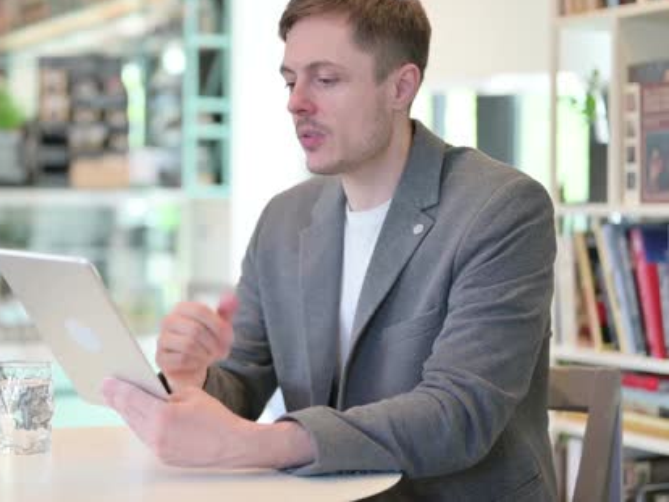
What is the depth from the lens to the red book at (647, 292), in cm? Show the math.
Edges: (651, 234), (650, 355)
True size across the view ≈ 30.2 cm
Size in pixels = sqrt((651 - 650)^2 + (355 - 234)^2) = 121 px
Focal length ≈ 1320 px
Depth = focal length * true size / size in pixels = 1320 * 30.2 / 121 = 329.5 cm
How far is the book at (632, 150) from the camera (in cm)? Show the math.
Edges: (631, 82), (630, 204)
True size across the view ≈ 31.0 cm
Size in pixels = sqrt((631 - 630)^2 + (204 - 82)^2) = 122 px
Depth = focal length * true size / size in pixels = 1320 * 31.0 / 122 = 335.4 cm
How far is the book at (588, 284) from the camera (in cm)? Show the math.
Edges: (578, 233), (599, 349)
True size across the view ≈ 31.2 cm
Size in pixels = sqrt((599 - 578)^2 + (349 - 233)^2) = 118 px
Depth = focal length * true size / size in pixels = 1320 * 31.2 / 118 = 349.0 cm
